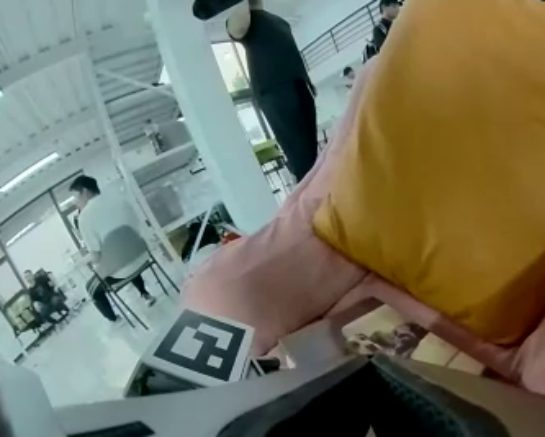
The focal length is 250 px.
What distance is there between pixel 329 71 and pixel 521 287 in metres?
8.286

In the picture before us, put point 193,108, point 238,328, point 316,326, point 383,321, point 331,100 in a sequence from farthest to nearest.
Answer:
point 331,100 → point 193,108 → point 316,326 → point 383,321 → point 238,328

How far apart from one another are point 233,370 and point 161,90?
1.852m

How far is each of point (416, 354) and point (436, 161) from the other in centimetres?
23.4

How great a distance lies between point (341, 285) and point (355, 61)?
301.48 inches

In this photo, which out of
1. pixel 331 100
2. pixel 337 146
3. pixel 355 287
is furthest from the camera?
pixel 331 100

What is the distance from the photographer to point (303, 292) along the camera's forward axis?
368mm

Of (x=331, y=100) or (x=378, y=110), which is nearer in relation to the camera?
(x=378, y=110)

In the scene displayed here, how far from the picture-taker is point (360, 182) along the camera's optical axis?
318mm

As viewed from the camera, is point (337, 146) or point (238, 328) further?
point (337, 146)

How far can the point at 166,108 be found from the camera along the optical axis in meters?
2.008

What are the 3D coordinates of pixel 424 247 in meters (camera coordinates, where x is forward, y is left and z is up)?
(0.254, -0.178, -0.035)

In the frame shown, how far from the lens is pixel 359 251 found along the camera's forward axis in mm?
341

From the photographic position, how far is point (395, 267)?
295mm

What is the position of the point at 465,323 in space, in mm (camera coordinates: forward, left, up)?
(231, -236, -138)

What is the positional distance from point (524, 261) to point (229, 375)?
11.80 inches

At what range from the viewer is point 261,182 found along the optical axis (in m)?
1.611

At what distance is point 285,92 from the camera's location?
136.8cm

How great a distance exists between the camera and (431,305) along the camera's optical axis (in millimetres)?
277

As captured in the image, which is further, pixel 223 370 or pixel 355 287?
pixel 355 287

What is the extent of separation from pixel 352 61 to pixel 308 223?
7.637 metres

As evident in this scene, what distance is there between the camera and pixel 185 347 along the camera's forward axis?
16.2cm

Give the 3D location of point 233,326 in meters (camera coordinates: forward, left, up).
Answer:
(0.190, 0.034, -0.082)
